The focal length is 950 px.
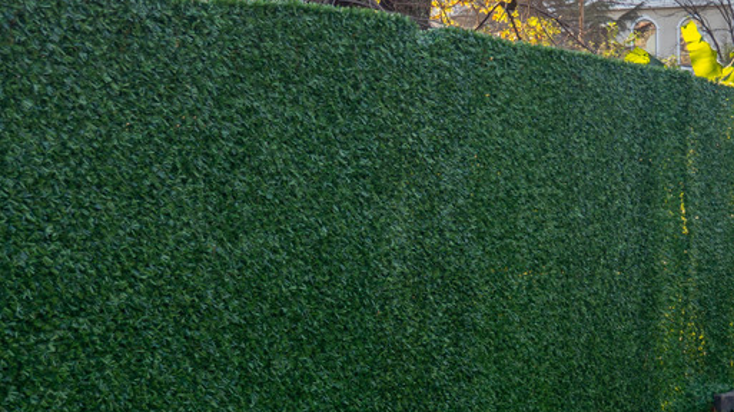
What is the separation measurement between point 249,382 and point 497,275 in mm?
2135

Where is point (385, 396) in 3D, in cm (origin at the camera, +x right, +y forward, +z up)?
(11, 553, -112)

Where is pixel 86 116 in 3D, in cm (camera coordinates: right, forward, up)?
(-121, 420, 39)

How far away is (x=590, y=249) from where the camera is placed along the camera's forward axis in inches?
282

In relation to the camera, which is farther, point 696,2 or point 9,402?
point 696,2

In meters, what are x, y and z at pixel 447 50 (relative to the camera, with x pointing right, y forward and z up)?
(0.51, 6.01, 0.98)

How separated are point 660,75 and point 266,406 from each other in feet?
16.1

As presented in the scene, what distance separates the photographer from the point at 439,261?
5.88m

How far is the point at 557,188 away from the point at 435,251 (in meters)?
1.47

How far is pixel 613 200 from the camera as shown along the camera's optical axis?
7427mm

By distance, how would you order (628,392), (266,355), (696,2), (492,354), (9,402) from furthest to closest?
(696,2) → (628,392) → (492,354) → (266,355) → (9,402)

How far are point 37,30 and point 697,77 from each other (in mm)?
6273

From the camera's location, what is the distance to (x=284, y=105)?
5024 millimetres

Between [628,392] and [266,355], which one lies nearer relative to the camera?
[266,355]

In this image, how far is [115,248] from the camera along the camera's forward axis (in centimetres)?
428

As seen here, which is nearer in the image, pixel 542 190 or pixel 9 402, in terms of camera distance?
pixel 9 402

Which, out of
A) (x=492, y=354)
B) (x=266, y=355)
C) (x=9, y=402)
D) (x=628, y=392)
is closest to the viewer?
(x=9, y=402)

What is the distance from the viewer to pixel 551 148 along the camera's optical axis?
683 cm

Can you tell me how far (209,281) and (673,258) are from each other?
488 cm

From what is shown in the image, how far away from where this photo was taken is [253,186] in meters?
4.85

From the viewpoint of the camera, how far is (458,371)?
19.7 feet

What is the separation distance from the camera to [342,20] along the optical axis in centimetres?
537

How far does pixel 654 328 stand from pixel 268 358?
164 inches
